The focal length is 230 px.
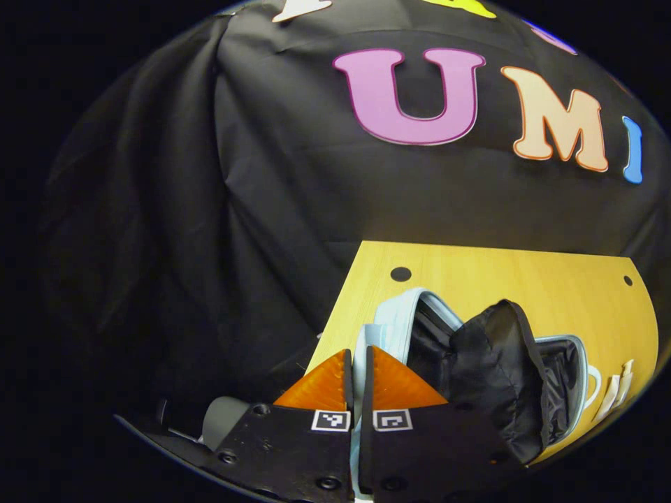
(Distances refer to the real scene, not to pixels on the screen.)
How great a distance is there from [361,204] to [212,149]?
1.633 feet

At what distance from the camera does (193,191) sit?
0.53 meters

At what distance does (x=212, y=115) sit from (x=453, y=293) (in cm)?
86.1

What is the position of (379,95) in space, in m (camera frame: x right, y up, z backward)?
(0.080, 0.375, -0.355)

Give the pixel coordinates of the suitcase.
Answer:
[502, 362]

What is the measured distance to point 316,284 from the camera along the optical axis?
0.87 m

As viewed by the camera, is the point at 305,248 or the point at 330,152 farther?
the point at 305,248

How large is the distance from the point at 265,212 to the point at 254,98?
401mm

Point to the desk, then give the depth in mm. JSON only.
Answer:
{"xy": [545, 279], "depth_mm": 385}

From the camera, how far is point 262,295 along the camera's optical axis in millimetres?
790

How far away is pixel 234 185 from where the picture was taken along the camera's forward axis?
618mm

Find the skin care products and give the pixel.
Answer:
(621, 392)

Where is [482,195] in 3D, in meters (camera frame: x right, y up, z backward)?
(0.354, 0.158, -0.444)

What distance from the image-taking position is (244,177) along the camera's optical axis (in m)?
0.60

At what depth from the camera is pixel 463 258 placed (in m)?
0.52

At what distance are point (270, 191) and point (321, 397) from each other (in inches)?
25.39

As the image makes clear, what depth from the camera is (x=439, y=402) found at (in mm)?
67

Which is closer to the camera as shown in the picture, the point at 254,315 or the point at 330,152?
the point at 330,152

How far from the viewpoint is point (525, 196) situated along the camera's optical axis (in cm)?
39.2

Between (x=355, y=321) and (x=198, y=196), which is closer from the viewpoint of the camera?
(x=355, y=321)
